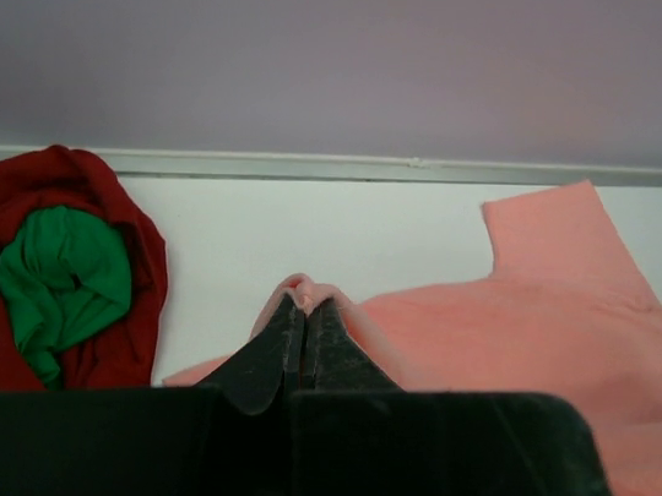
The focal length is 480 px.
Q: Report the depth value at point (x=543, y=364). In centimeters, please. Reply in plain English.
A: Looking through the camera, point (x=543, y=364) is about 54.1 centimetres away.
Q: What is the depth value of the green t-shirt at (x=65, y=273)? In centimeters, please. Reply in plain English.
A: From the viewpoint of this photo, the green t-shirt at (x=65, y=273) is 41.1 centimetres away.
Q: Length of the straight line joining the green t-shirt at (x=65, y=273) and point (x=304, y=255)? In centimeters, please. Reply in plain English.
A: A string stretched from the green t-shirt at (x=65, y=273) to point (x=304, y=255) would measure 24.0 centimetres.
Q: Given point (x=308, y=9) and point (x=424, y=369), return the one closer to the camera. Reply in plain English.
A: Between point (x=308, y=9) and point (x=424, y=369), the one closer to the camera is point (x=308, y=9).
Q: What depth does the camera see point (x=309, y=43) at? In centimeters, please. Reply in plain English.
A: The depth of point (x=309, y=43) is 44.0 centimetres.
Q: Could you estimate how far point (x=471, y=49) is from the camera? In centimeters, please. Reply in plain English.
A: Seen from the camera, point (x=471, y=49) lies at a depth of 46.0 centimetres.
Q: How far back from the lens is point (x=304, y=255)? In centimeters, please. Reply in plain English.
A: In this image, the depth of point (x=304, y=255) is roughly 54.6 centimetres.
